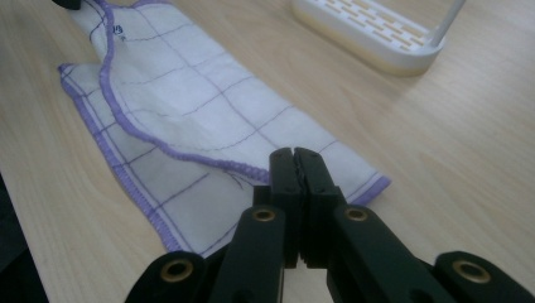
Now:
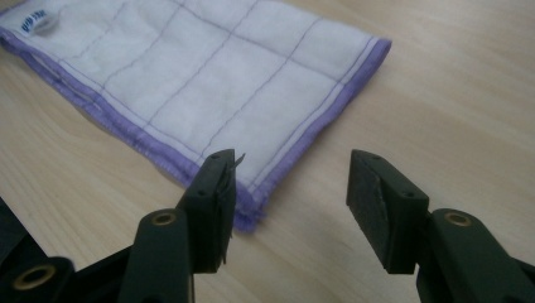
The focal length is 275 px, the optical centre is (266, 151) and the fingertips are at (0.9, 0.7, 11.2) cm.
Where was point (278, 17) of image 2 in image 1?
[300, 128]
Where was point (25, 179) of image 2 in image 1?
[49, 224]
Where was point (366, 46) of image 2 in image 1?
[369, 179]
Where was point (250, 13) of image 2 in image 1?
[277, 117]
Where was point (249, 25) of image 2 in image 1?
[273, 128]
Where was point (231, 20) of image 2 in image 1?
[260, 119]
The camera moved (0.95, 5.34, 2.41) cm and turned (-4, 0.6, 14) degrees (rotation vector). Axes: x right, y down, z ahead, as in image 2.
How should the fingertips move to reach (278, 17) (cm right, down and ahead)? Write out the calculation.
In image 1: (300, 128)
Lens distortion: small
Without the rotation = (300, 128) rotated by (4, -0.6, -14) degrees = (288, 101)
Disparity in y = 101 − 17 = 84 px
Pixels from centre = 101 − 151 = -50 px
Depth = (focal length × move down − pixels from centre × move ahead) / disparity = (275 × 5.34 − (-50) × 2.41) / 84 = (1468.5 − (-120.5)) / 84 = 1589 / 84 = 18.9 cm
Right of the camera = (x − centre x) × depth / focal length = (278 − 266) × 18.9 / 275 = 0.8 cm
Down from the camera = (y − centre y) × depth / focal length = (17 − 151) × 18.9 / 275 = -9.2 cm
From the fingertips = (right, down, depth) − fingertips = (0.8, -9.2, 18.9) − (0.9, 0.7, 11.2) = (-0.1, -9.9, 7.7) cm
Between the fingers? no
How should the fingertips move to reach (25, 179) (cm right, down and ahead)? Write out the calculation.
In image 1: (49, 224)
Lens distortion: small
Without the rotation = (49, 224) rotated by (4, -0.6, -14) degrees = (71, 254)
Disparity in y = 254 − 179 = 75 px
Pixels from centre = 254 − 151 = 103 px
Depth = (focal length × move down − pixels from centre × move ahead) / disparity = (275 × 5.34 − 103 × 2.41) / 75 = (1468.5 − 248.23) / 75 = 1220.27 / 75 = 16.3 cm
Right of the camera = (x − centre x) × depth / focal length = (25 − 266) × 16.3 / 275 = -14.3 cm
Down from the camera = (y − centre y) × depth / focal length = (179 − 151) × 16.3 / 275 = 1.7 cm
From the fingertips = (right, down, depth) − fingertips = (-14.3, 1.7, 16.3) − (0.9, 0.7, 11.2) = (-15.2, 1.0, 5.1) cm
Between the fingers? no
